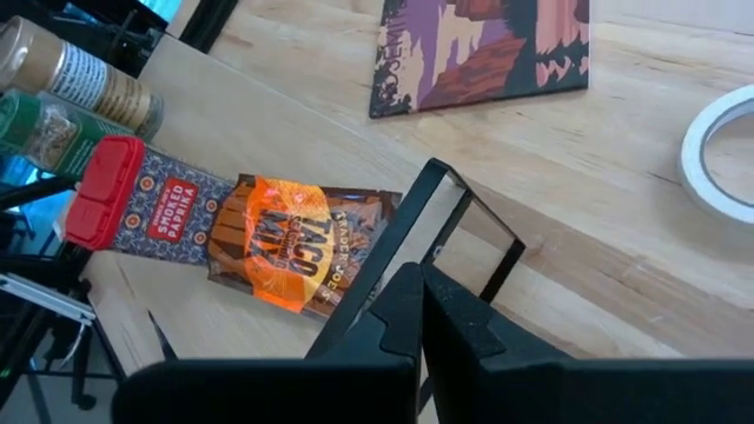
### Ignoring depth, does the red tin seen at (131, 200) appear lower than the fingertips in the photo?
No.

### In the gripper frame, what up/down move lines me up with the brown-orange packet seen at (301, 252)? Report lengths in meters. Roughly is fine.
The up/down offset of the brown-orange packet seen at (301, 252) from the tool axis, in the gripper frame, is 0.04 m down.

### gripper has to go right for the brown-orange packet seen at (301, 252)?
No

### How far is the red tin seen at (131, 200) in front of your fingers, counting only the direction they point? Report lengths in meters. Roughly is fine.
The red tin seen at (131, 200) is 0.10 m ahead.

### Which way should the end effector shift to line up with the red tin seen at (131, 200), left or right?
From what I can see, left.

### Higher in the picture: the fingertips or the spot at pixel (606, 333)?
The fingertips are higher in the picture.

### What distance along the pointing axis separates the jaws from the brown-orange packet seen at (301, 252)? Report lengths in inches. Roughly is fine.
The brown-orange packet seen at (301, 252) is 4 in ahead.

